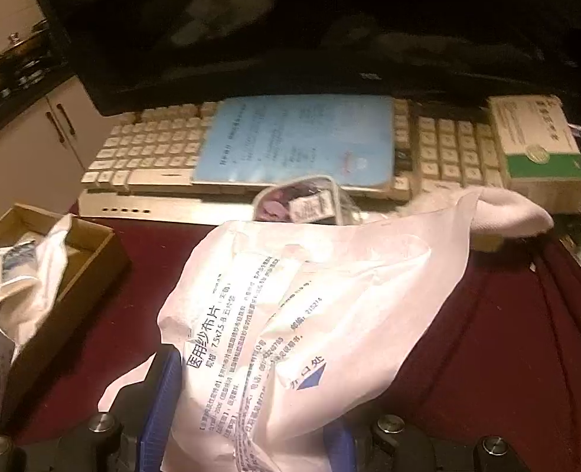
The range from the camera to the surface at (463, 2) is 0.225 m.
The range from the camera to the surface at (94, 59) is 0.352 m.
Seen from the camera, the surface at (1, 209) lies at a depth of 0.801 m.
Along the camera's viewing axis, the surface at (227, 287) is 0.113 m out.
